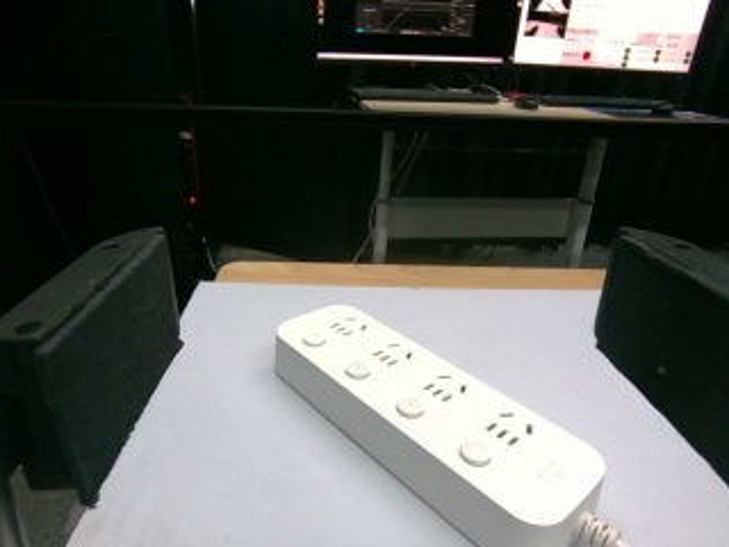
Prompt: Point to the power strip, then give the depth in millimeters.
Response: (431, 415), 264 mm

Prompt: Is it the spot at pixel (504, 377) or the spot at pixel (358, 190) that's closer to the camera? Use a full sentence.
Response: For the spot at pixel (504, 377) versus the spot at pixel (358, 190), closer to the camera is the spot at pixel (504, 377).

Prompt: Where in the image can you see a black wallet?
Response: I don't see the black wallet anywhere in the frame.

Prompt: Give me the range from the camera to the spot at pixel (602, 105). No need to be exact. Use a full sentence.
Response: The camera depth at the spot at pixel (602, 105) is 1501 mm.

